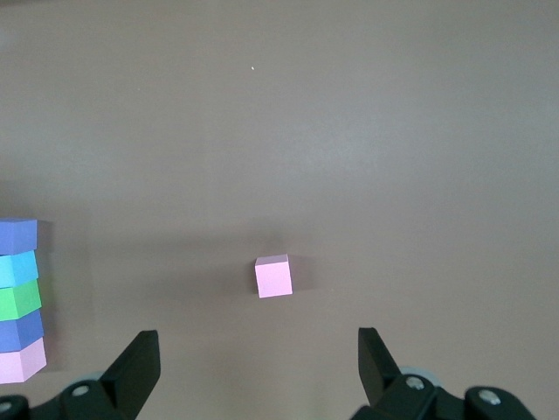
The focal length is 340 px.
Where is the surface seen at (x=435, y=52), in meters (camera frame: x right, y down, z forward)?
(0.284, -0.292, 0.619)

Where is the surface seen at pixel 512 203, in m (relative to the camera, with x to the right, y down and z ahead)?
(0.441, -0.015, 0.641)

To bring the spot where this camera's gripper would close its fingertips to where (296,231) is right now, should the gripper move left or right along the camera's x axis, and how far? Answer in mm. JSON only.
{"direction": "right", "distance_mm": 39}

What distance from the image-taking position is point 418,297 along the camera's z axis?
662 mm

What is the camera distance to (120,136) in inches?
25.39

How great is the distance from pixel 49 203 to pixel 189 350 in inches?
15.83

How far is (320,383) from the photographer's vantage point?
26.84 inches

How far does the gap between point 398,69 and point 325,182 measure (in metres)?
0.248

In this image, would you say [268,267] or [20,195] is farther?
[20,195]

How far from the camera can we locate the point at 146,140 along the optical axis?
645mm

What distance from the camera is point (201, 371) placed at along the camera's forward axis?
68.4 cm

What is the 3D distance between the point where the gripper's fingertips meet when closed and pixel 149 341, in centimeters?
5.1

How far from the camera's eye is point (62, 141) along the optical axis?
64.8 centimetres

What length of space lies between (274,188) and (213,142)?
0.146 meters

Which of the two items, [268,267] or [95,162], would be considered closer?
[268,267]

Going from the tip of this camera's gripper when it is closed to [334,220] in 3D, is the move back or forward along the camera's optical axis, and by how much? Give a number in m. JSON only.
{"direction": "forward", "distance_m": 0.488}

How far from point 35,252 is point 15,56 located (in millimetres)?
377

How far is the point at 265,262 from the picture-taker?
628mm

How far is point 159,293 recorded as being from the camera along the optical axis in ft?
2.204

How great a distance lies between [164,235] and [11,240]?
0.267 metres

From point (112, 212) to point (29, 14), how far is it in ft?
1.298

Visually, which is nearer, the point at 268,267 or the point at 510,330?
the point at 268,267

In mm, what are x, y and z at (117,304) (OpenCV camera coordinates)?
(-330, 188, 676)

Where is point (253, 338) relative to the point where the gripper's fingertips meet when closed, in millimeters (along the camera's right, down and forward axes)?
(-45, 194, 512)

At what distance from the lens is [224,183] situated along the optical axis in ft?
2.130
